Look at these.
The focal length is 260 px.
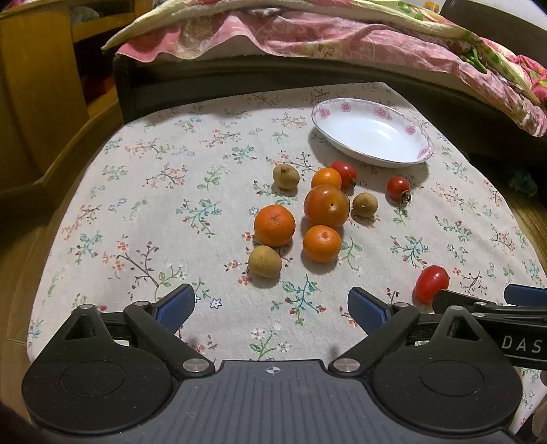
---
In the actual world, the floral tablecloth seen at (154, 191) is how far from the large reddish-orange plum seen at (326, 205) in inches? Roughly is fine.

7

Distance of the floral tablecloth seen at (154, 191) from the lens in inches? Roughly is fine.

10

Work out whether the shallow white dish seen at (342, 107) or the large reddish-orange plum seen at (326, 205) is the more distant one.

shallow white dish

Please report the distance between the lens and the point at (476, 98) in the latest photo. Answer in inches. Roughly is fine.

18

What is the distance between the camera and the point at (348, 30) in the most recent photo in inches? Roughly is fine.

14

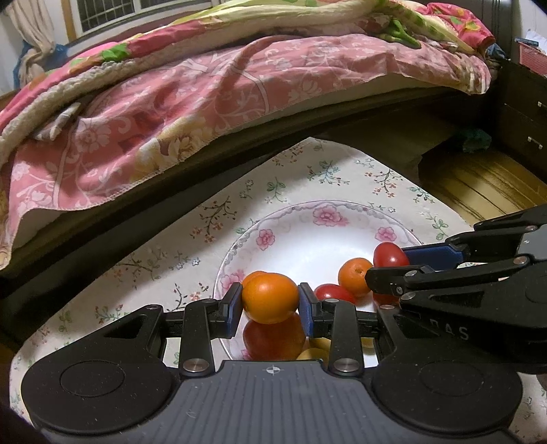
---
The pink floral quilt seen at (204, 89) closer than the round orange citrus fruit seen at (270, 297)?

No.

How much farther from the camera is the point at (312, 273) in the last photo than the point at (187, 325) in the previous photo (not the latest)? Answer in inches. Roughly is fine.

2

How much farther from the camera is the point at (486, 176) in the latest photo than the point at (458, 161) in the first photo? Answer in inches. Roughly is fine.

16

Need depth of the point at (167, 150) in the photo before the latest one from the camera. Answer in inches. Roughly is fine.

12

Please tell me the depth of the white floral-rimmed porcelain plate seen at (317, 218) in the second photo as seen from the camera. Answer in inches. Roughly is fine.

10

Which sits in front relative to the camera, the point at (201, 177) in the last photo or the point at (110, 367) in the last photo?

point at (110, 367) in the last photo

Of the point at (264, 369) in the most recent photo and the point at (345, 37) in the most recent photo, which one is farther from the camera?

point at (345, 37) in the most recent photo

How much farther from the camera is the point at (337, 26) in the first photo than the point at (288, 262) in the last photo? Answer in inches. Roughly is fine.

5

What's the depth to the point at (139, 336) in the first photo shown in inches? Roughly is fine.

3

